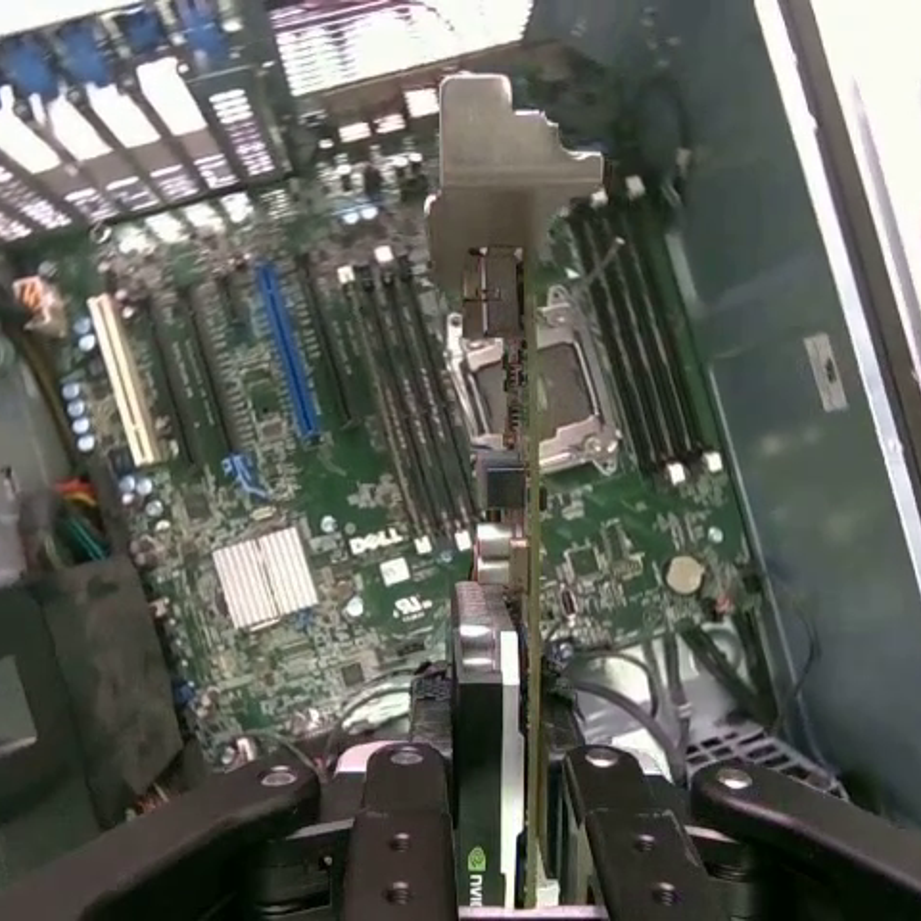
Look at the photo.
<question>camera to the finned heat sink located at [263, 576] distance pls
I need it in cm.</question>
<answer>The depth is 37.9cm.</answer>
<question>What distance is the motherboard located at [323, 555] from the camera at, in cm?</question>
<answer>Roughly 38.9cm.</answer>
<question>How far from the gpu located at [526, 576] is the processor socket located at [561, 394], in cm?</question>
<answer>Close to 26.5cm.</answer>
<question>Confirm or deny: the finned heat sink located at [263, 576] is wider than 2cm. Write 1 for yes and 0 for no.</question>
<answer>1</answer>
